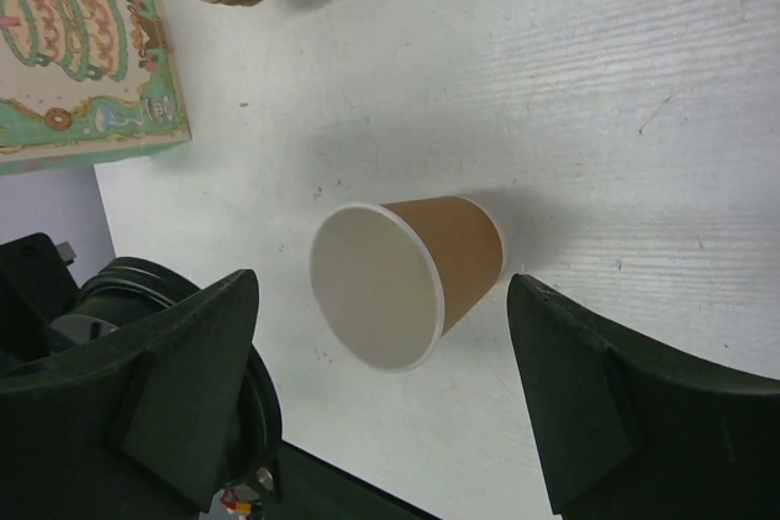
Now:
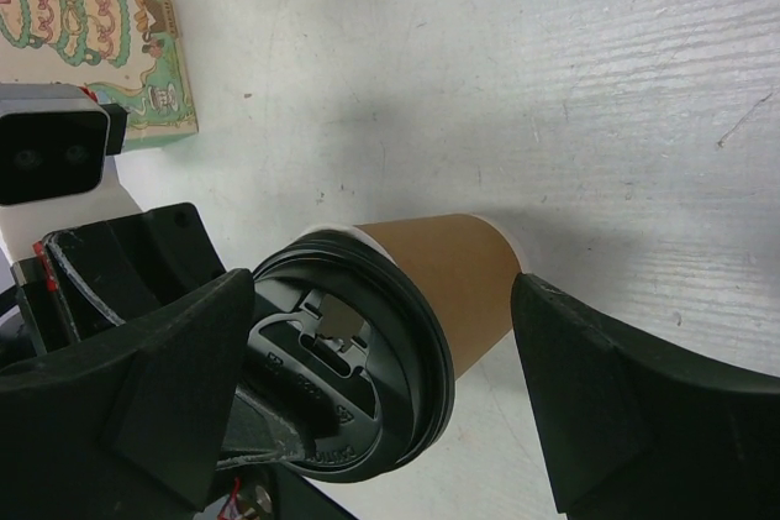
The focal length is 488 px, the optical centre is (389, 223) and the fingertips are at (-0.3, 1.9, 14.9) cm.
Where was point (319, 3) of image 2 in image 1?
[313, 24]
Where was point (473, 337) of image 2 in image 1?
[460, 295]
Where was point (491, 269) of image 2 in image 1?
[476, 240]
